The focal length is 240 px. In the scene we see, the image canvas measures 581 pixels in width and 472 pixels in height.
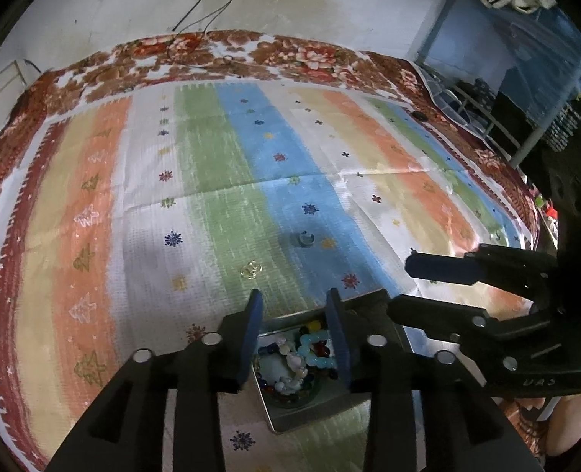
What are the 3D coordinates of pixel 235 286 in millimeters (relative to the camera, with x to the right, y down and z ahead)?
(-60, 56, 251)

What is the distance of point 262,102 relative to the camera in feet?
1.62

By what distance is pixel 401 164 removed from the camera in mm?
490

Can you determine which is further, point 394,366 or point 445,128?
point 445,128

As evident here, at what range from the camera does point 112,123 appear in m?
0.35

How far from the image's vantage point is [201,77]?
0.53 m

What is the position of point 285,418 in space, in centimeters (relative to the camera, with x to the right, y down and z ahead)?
(-0.6, 17.6, 17.8)

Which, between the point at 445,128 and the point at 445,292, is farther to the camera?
the point at 445,128

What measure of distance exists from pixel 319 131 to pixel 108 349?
51.7 cm

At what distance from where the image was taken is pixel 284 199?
0.34 metres

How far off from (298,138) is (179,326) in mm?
383

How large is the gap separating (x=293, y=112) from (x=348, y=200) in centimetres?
27.3

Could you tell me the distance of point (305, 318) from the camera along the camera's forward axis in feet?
0.72

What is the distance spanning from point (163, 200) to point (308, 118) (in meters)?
0.37

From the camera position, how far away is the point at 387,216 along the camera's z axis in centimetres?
37.2

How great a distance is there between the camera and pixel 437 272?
0.445 ft

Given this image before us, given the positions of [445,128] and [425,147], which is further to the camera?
[445,128]
